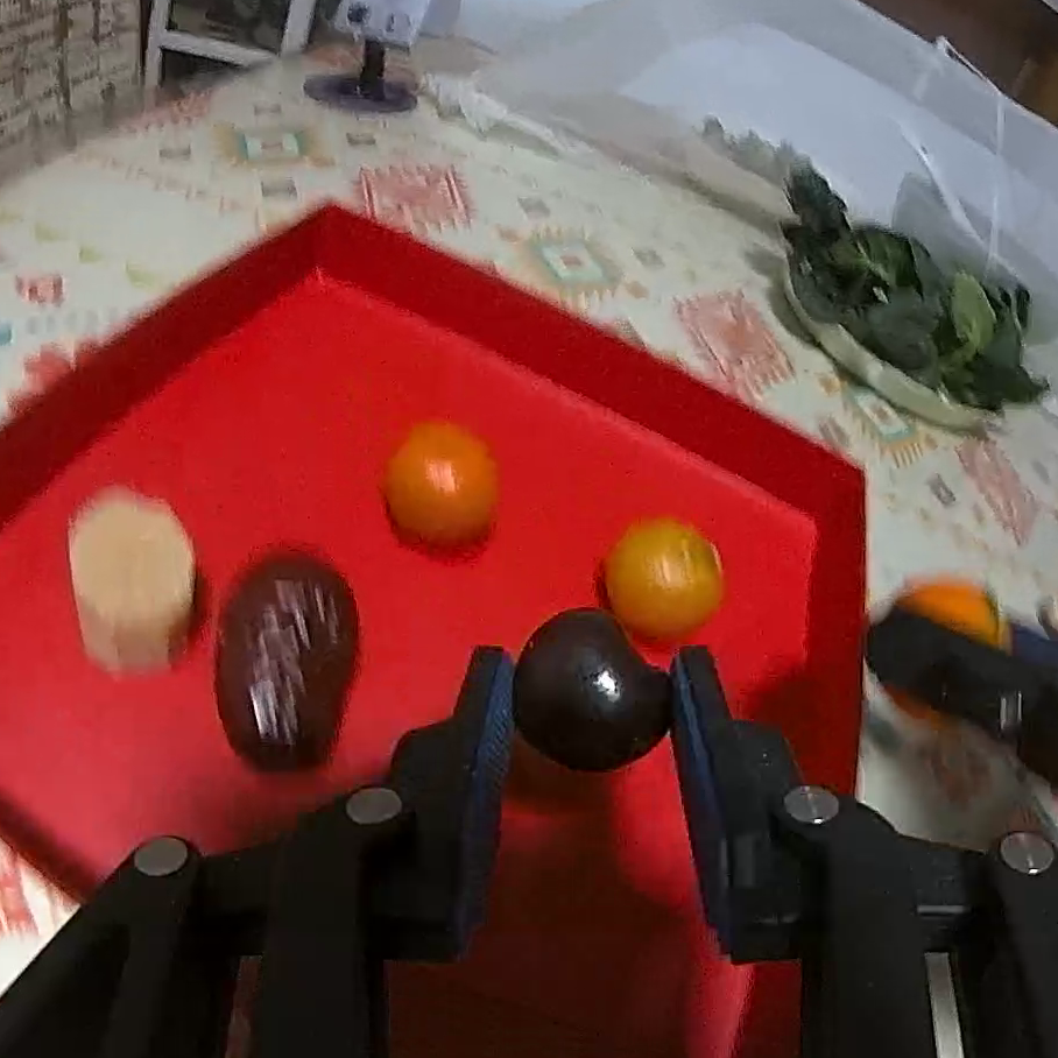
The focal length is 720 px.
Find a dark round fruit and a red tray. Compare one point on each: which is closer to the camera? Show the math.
Dark round fruit: pixel (593, 712), depth ≈ 11.2 cm
Red tray: pixel (315, 344), depth ≈ 24.0 cm
Comparison: 11.2 < 24.0
Closer to the camera: dark round fruit
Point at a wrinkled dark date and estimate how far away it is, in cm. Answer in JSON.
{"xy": [283, 657], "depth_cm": 13.6}
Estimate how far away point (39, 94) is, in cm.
38.4
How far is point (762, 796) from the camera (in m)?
0.08
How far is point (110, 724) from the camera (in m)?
0.13
